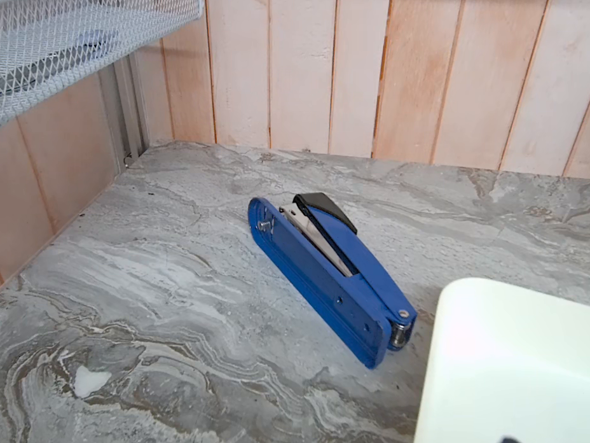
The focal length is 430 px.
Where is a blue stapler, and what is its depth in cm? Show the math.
Location: (306, 236)
Endpoints: (302, 294), (362, 242)
Apparent size = √((362 - 302)² + (294 - 242)²) = 79 px
Real size ≈ 5.2 cm
Depth = focal length × real size / apparent size = 430 × 5.2 / 79 = 28.3 cm
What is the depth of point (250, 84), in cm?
47.4
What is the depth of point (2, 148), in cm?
35.4
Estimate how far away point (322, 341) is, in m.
0.26
